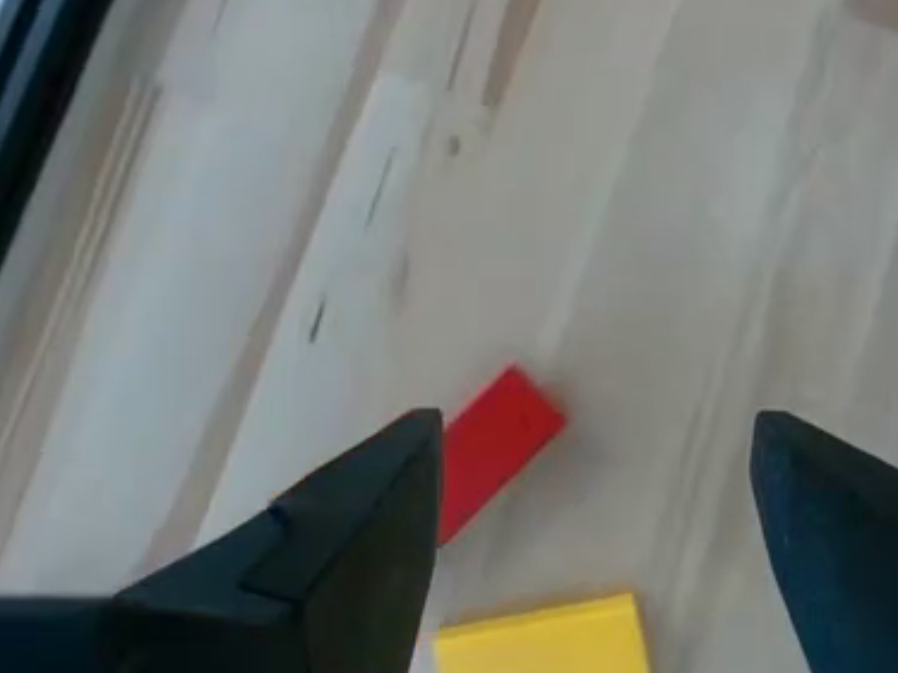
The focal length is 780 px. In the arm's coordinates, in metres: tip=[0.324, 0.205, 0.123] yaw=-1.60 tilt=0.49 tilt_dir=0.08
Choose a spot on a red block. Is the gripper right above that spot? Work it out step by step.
Red block: pixel (512, 419)
Going straight down, the gripper lands at: (601, 436)
Gap right in the image ≈ -0.027 m
Gap up in the image ≈ 0.005 m
Image right, in the arm's axes = (cos(yaw), sin(yaw)) = (cos(-1.60), sin(-1.60)) = (-0.029, -1.000)
Image up, in the arm's axes = (-sin(yaw), cos(yaw)) = (1.000, -0.029)
Move = gap right · image right + gap up · image up = -0.027 · (-0.029, -1.000) + 0.005 · (1.000, -0.029) = (0.006, 0.027) m
Target = tip + move = (0.324, 0.205) + (0.006, 0.027) = (0.330, 0.232) m
Length of the move = √(0.006² + 0.027²) = 0.028 m
Lined up (within 0.02 m)? 0.028 ≥ 0.02, so no
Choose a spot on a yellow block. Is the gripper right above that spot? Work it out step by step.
Yellow block: pixel (543, 666)
Going straight down, the gripper lands at: (601, 436)
Gap right in the image ≈ -0.017 m
Gap up in the image ≈ -0.066 m
Image right, in the arm's axes = (cos(yaw), sin(yaw)) = (cos(-1.60), sin(-1.60)) = (-0.029, -1.000)
Image up, in the arm's axes = (-sin(yaw), cos(yaw)) = (1.000, -0.029)
Move = gap right · image right + gap up · image up = -0.017 · (-0.029, -1.000) + (-0.066) · (1.000, -0.029) = (-0.066, 0.019) m
Target = tip + move = (0.324, 0.205) + (-0.066, 0.019) = (0.258, 0.224) m
Length of the move = √((-0.066)² + 0.019²) = 0.069 m
Lined up (within 0.02 m)? 0.069 ≥ 0.02, so no
